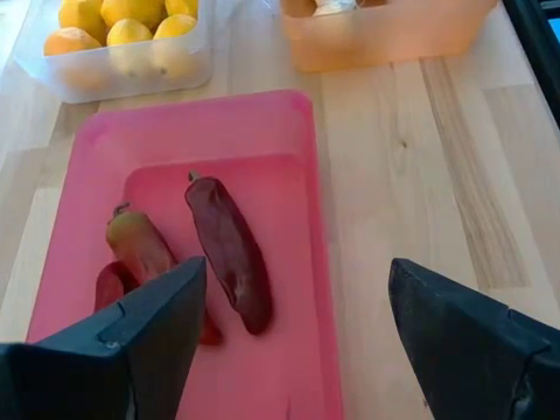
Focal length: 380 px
Give a pixel on any dark red elongated chili peppers, and its distance along the optical axis in inches. Answer: 228,263, 10.5 inches
depth check: the spot at pixel 225,155 vs the spot at pixel 520,326, which is farther Answer: the spot at pixel 225,155
